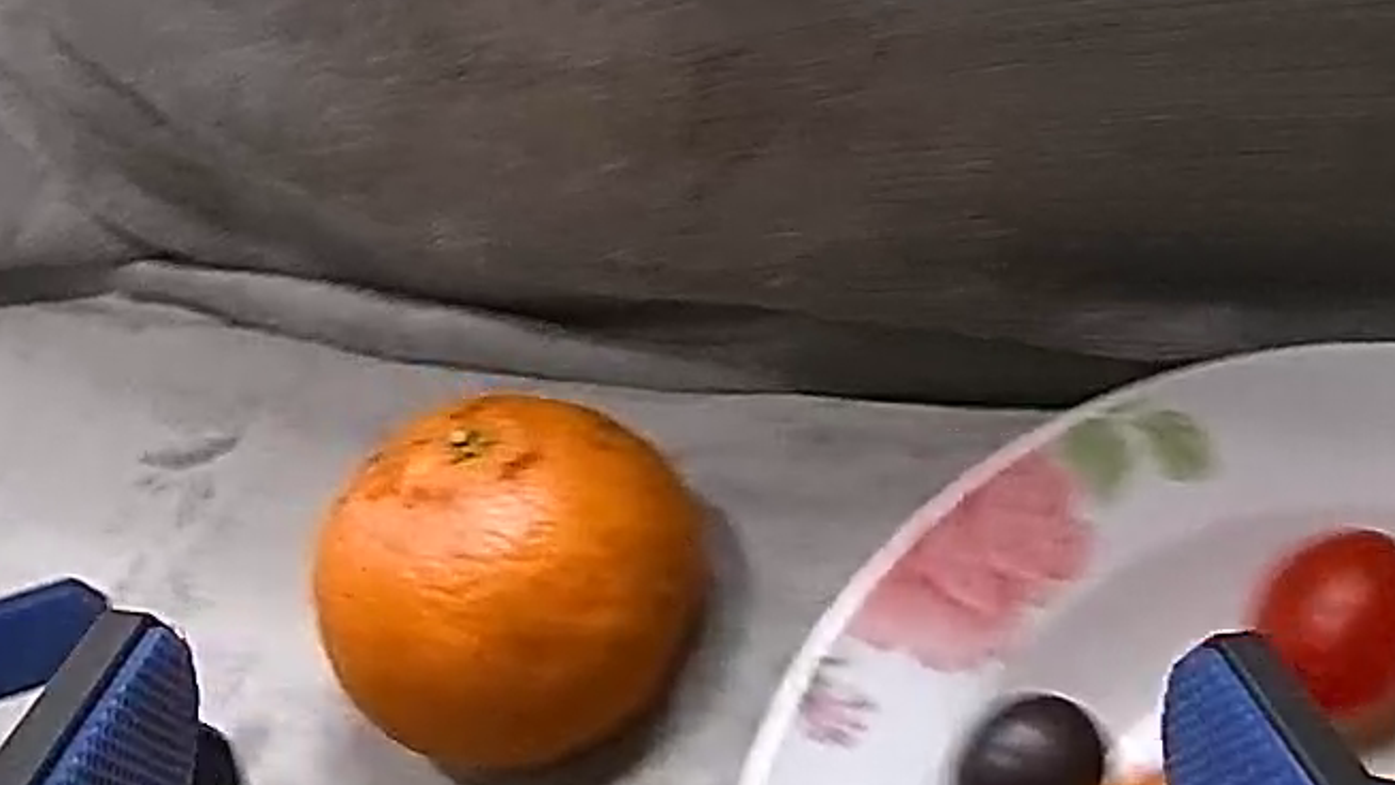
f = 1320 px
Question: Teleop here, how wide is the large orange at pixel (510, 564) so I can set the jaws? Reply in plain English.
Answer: Close to 0.069 meters.

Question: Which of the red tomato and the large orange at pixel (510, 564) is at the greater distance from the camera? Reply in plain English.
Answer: The large orange, by depth.

